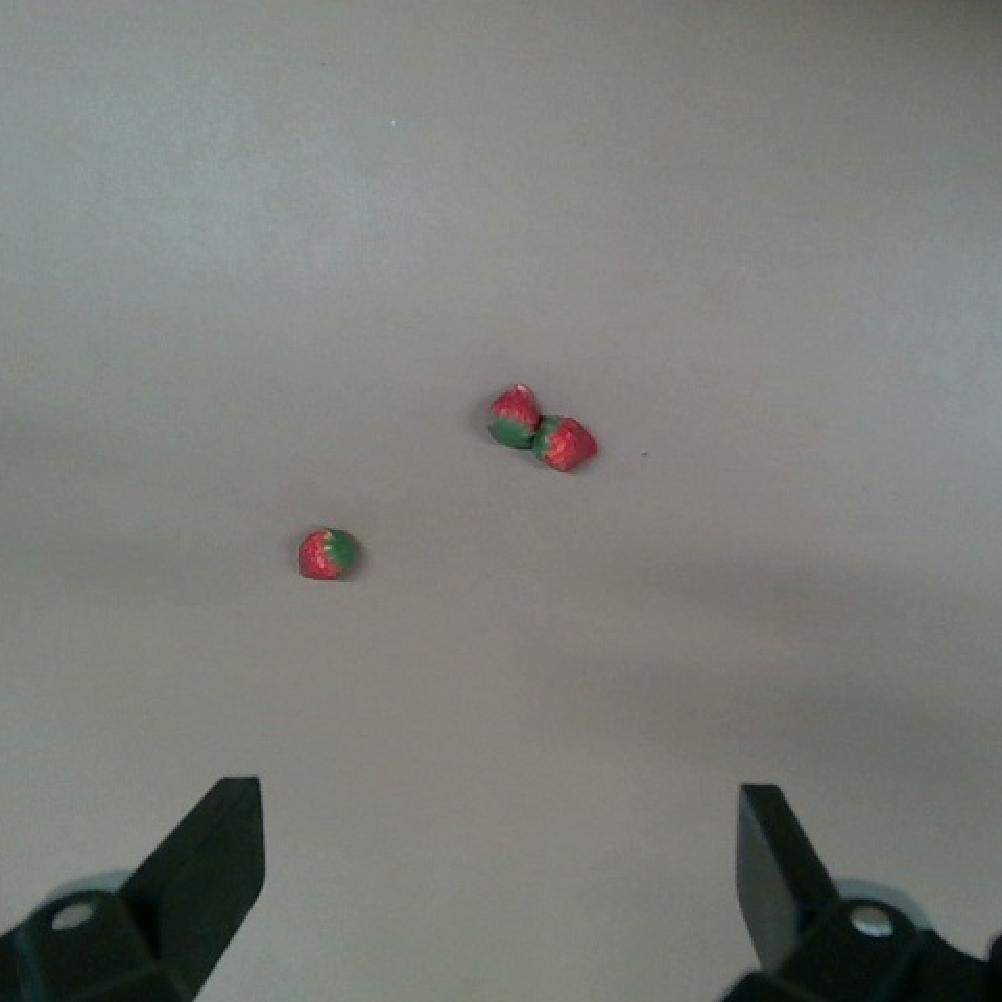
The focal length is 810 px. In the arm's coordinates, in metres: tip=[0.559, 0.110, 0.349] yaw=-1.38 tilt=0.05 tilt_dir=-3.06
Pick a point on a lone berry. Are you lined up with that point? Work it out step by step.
Lone berry: pixel (326, 554)
Spot straight below the gripper: (540, 508)
Error right in the picture ≈ -0.131 m
Error up in the picture ≈ -0.024 m
Picture right, in the arm's axes = (cos(yaw), sin(yaw)) = (cos(-1.38), sin(-1.38)) = (0.190, -0.982)
Picture up, in the arm's axes = (-sin(yaw), cos(yaw)) = (0.982, 0.190)
Move = error right × picture right + error up × picture up = -0.131 × (0.190, -0.982) + (-0.024) × (0.982, 0.190) = (-0.048, 0.124) m
New position = tip + move = (0.559, 0.110) + (-0.048, 0.124) = (0.511, 0.234) m
Length of the move = √((-0.048)² + 0.124²) = 0.133 m
Lined up (within 0.02 m)? 0.133 ≥ 0.02, so no
